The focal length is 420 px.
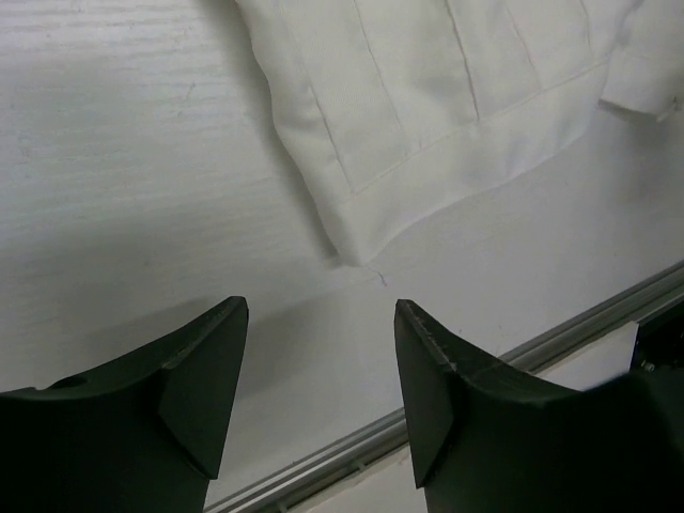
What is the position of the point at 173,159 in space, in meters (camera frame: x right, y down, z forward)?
(-0.058, -0.036, 0.151)

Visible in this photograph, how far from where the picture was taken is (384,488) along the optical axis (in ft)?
0.871

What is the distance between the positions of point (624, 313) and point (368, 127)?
0.332 metres

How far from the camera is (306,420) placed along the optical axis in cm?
21.9

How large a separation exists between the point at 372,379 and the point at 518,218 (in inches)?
5.25

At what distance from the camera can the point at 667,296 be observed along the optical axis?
15.75 inches

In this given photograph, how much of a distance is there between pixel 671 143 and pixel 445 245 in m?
0.237

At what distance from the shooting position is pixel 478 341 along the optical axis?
0.899 ft

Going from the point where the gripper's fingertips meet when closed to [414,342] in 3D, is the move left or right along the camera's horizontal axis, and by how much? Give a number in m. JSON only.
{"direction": "right", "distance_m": 0.026}

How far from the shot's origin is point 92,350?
15.6 cm

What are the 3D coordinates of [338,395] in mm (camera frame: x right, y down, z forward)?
(2, 73, 226)

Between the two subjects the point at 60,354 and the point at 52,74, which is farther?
the point at 60,354

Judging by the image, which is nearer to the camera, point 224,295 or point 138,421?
point 138,421

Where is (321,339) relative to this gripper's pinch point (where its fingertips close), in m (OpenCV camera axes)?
(-0.001, 0.022, 0.059)

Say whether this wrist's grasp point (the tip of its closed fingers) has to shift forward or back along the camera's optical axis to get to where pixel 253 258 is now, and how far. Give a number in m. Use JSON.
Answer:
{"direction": "forward", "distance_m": 0.029}

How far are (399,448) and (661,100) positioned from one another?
0.968 feet

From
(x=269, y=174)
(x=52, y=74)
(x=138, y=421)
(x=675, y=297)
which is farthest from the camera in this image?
(x=675, y=297)

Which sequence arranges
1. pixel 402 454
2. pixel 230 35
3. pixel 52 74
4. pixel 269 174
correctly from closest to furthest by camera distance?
pixel 52 74 → pixel 230 35 → pixel 269 174 → pixel 402 454

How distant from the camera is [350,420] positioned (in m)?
0.235

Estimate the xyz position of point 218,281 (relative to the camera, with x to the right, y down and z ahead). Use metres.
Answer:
(-0.048, 0.009, 0.173)

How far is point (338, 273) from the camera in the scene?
20.2 centimetres

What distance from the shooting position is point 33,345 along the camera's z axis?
0.479ft

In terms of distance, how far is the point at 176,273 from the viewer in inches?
6.44

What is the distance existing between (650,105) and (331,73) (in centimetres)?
25.6

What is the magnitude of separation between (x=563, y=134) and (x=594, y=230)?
0.144 metres

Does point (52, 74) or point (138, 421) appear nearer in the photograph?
point (138, 421)

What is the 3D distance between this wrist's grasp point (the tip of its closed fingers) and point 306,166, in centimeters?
5.5
